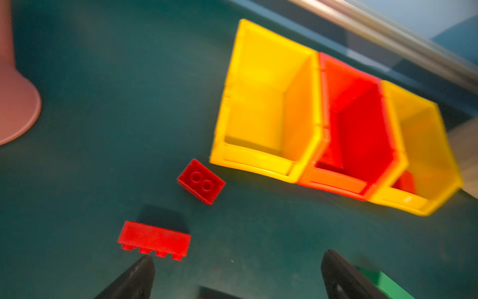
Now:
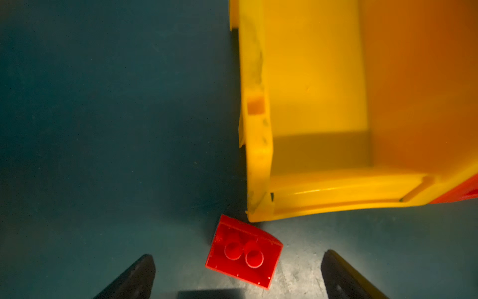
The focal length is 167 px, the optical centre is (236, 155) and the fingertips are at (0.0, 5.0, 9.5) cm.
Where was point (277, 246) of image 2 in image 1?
[221, 183]
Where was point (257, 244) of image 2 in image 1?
[209, 179]
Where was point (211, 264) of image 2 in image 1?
[182, 179]
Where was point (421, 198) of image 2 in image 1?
[292, 175]
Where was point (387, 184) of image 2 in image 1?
[277, 161]
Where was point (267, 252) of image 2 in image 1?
[214, 185]
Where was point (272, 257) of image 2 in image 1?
[217, 187]
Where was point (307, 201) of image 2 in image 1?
[240, 159]
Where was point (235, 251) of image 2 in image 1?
[197, 178]
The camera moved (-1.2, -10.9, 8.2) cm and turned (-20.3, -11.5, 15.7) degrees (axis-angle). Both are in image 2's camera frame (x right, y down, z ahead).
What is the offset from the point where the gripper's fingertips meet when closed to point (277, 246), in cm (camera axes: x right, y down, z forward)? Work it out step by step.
Match in image 1: (221, 183)
Lens distortion: small
With the camera's turn undone = (221, 183) rotated by (20.3, 11.5, -15.7) degrees = (255, 122)
Shift in y = 122 - 246 = -124 px
Pixels from centre = 122 - 155 = -33 px
Depth = (focal length × move down - pixels from centre × move ahead) / shift = (167 × (-10.9) - (-33) × 8.2) / (-124) = (-1820.3 - (-270.6)) / (-124) = -1549.7 / (-124) = 12.5 cm
Right of the camera ≈ 3.0 cm
Down from the camera ≈ 6.3 cm
From the fingertips = (right, down, depth) - fingertips = (3.0, 6.3, 12.5) - (0.0, 5.0, 9.5) = (3.0, 1.3, 3.0) cm
Between the fingers? no
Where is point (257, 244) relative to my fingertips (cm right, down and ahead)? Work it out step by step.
Match in image 1: (209, 179)
Lens distortion: small
With the camera's turn undone = (209, 179) rotated by (20.3, 11.5, -15.7) degrees = (242, 122)
Shift in y = 122 - 244 = -122 px
Pixels from centre = 122 - 155 = -33 px
Depth = (focal length × move down - pixels from centre × move ahead) / shift = (167 × (-10.9) - (-33) × 8.2) / (-122) = (-1820.3 - (-270.6)) / (-122) = -1549.7 / (-122) = 12.7 cm
Right of the camera ≈ 1.5 cm
Down from the camera ≈ 6.3 cm
From the fingertips = (right, down, depth) - fingertips = (1.5, 6.3, 12.7) - (0.0, 5.0, 9.5) = (1.5, 1.3, 3.2) cm
Between the fingers? no
